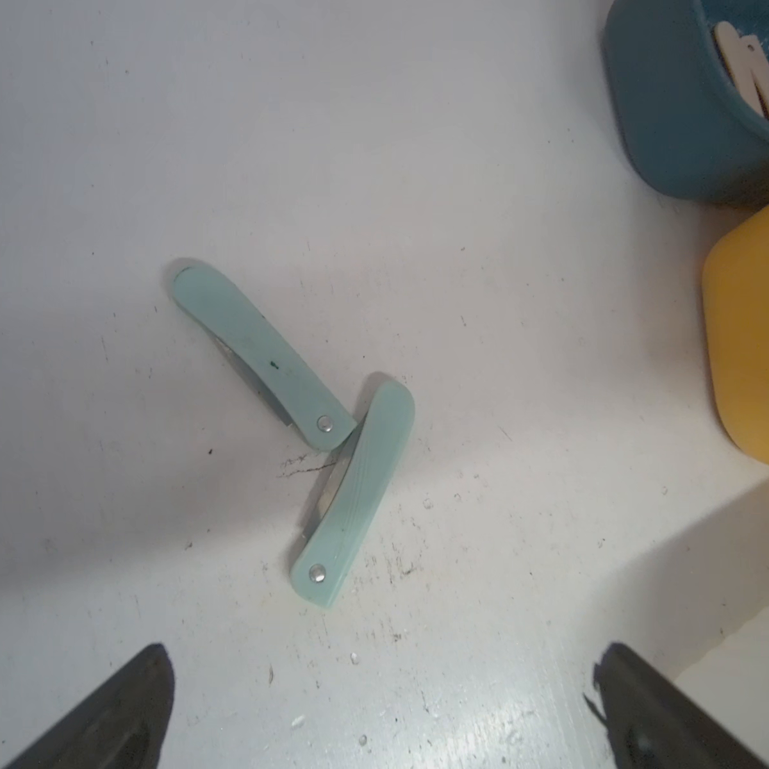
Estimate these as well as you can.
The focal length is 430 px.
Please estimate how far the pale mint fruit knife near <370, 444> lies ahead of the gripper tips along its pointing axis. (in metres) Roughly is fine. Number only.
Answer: 0.11
